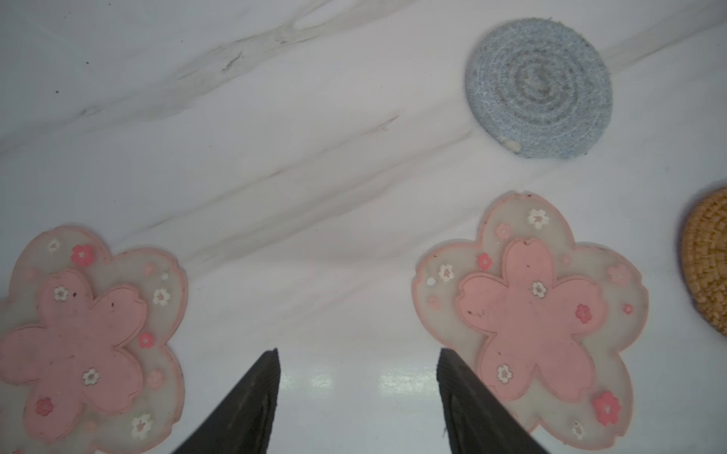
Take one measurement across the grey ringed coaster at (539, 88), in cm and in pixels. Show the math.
Real size ≈ 11.2 cm
Edge pixels: (464, 85), (612, 90)
Size in the image = √((612 − 464)² + (90 − 85)²) = 148 px
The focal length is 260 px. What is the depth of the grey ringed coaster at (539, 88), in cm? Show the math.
Depth = focal length × real size ÷ size in the image = 260 × 11.2 ÷ 148 = 19.7 cm
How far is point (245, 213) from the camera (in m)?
0.18
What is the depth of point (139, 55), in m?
0.20
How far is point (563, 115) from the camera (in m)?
0.19
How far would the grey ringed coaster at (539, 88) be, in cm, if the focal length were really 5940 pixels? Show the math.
Depth = focal length × real size ÷ size in the image = 5940 × 11.2 ÷ 148 = 449.5 cm
